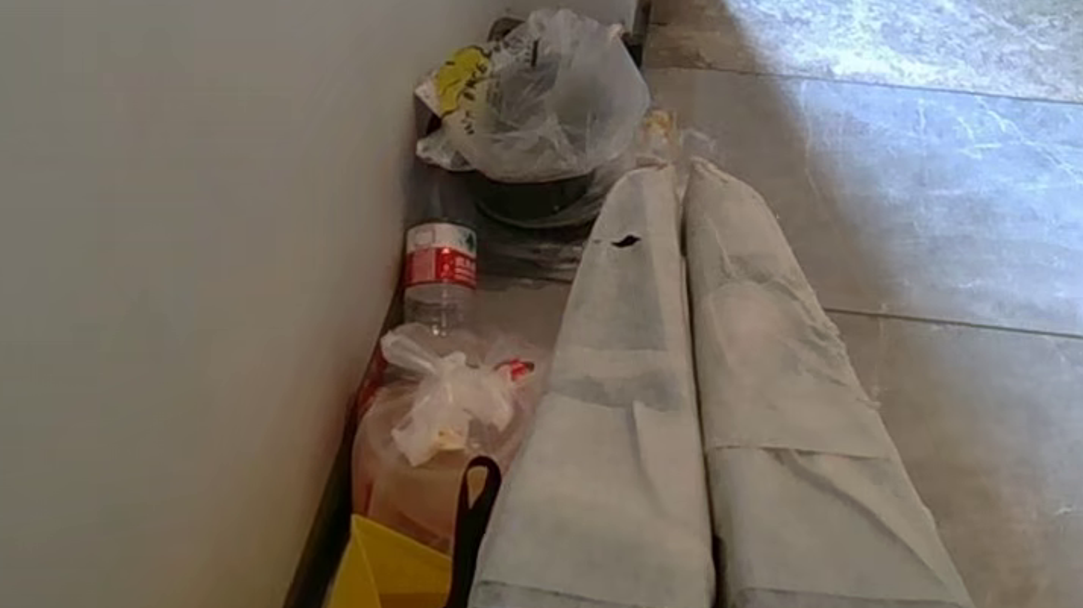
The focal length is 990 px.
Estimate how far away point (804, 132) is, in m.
1.174
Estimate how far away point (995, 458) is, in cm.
87.0
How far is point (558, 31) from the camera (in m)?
0.960
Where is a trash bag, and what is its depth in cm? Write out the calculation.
Pixel: (539, 96)
Endpoints: (419, 99), (648, 93)
Size in pixels = √((648 - 419)² + (99 - 93)²) = 229 px
True size ≈ 21.3 cm
Distance from the camera = focal length · true size / size in pixels = 990 · 21.3 / 229 = 92.1 cm
